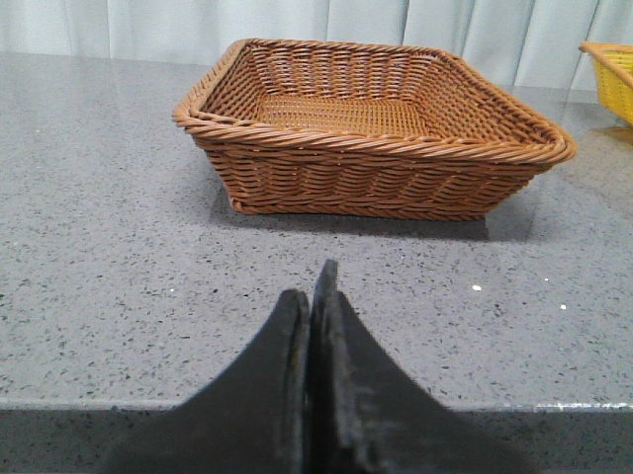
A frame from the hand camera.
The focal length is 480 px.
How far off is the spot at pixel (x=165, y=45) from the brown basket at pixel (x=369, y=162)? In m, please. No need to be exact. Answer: The distance is about 0.55m.
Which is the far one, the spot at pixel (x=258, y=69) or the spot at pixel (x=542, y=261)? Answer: The farther one is the spot at pixel (x=258, y=69).
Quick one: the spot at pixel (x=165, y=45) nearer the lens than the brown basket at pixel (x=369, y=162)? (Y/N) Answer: N
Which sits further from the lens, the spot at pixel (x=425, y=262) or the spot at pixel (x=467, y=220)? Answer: It's the spot at pixel (x=467, y=220).
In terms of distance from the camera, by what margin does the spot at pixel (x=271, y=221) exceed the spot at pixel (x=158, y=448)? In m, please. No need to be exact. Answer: Roughly 0.26m.
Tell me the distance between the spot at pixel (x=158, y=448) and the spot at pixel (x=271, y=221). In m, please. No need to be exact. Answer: Straight line: 0.26m.
